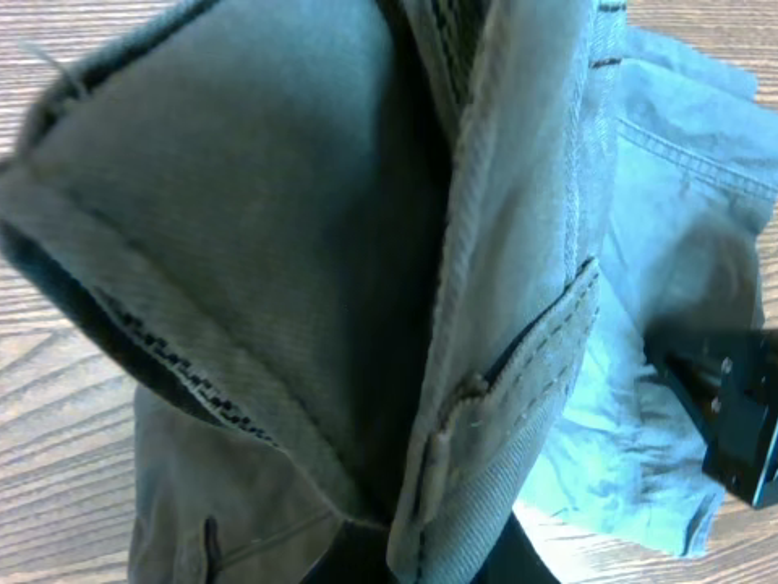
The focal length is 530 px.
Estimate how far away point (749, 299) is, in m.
0.333
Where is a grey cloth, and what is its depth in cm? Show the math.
Location: (712, 153)
Edge pixels: (614, 533), (724, 64)
Apparent size = √((724 − 614)² + (533 − 64)²) = 482 px
Actual size ≈ 29.6 cm
Distance from the camera = focal length × actual size ÷ apparent size = 530 × 29.6 ÷ 482 = 32.5 cm
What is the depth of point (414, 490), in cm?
6.4
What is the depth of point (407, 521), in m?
0.063
